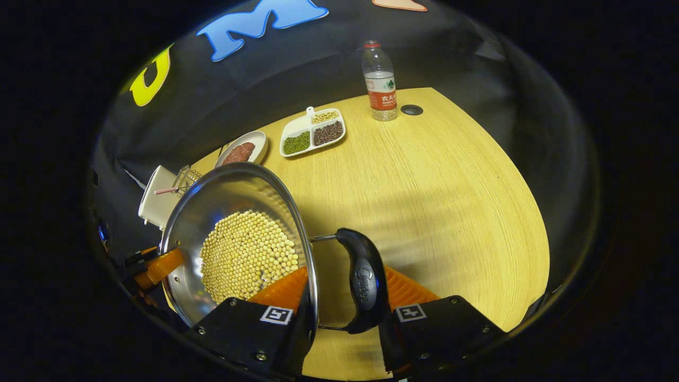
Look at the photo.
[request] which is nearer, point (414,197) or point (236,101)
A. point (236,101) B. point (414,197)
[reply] B
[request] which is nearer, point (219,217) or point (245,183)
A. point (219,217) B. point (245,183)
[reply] B
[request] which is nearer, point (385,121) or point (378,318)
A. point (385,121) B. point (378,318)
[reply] B
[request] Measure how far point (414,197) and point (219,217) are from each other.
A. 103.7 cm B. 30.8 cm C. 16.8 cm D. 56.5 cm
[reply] B
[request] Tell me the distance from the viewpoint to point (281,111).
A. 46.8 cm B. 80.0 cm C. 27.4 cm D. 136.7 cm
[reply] A
